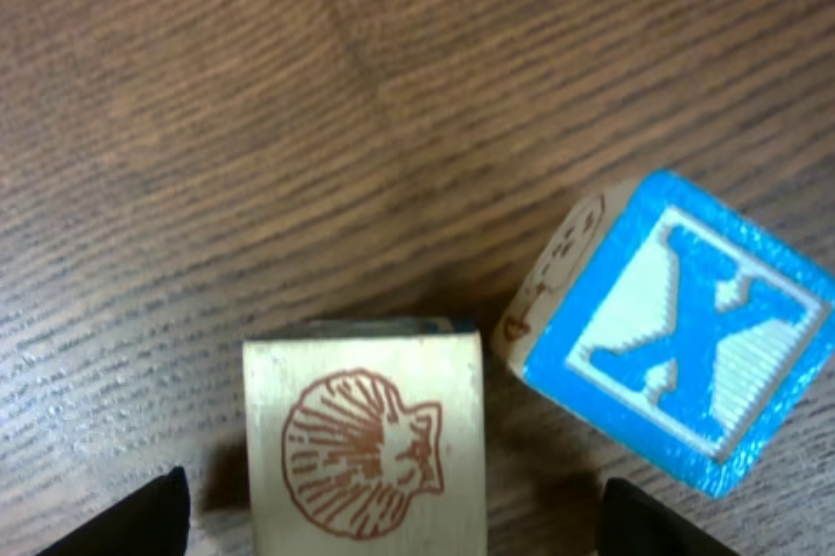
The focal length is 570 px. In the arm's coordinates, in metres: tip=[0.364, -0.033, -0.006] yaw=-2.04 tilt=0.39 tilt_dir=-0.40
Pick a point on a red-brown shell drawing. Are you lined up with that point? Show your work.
Red-brown shell drawing: at (360, 457)
Going straight down, the gripper lands at: (391, 505)
Offset right in the picture ≈ -0.003 m
Offset up in the picture ≈ 0.017 m
Picture right, in the arm's axes = (cos(yaw), sin(yaw)) = (cos(-2.04), sin(-2.04)) = (-0.452, -0.892)
Picture up, in the arm's axes = (-sin(yaw), cos(yaw)) = (0.892, -0.452)
Move = offset right × picture right + offset up × picture up = -0.003 × (-0.452, -0.892) + 0.017 × (0.892, -0.452) = (0.017, -0.005) m
New position = tip + move = (0.364, -0.033) + (0.017, -0.005) = (0.381, -0.038) m
Length of the move = √(0.017² + (-0.005)²) = 0.018 m
Lined up (within 0.02 m)? 0.018 < 0.02, so yes
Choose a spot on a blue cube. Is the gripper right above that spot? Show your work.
Blue cube: at (675, 324)
Going straight down, the gripper lands at: (391, 505)
Offset right in the picture ≈ 0.034 m
Offset up in the picture ≈ 0.033 m
Picture right, in the arm's axes = (cos(yaw), sin(yaw)) = (cos(-2.04), sin(-2.04)) = (-0.452, -0.892)
Picture up, in the arm's axes = (-sin(yaw), cos(yaw)) = (0.892, -0.452)
Move = offset right × picture right + offset up × picture up = 0.034 × (-0.452, -0.892) + 0.033 × (0.892, -0.452) = (0.014, -0.045) m
New position = tip + move = (0.364, -0.033) + (0.014, -0.045) = (0.378, -0.078) m
Length of the move = √(0.014² + (-0.045)²) = 0.047 m
Lined up (within 0.02 m)? 0.047 ≥ 0.02, so no
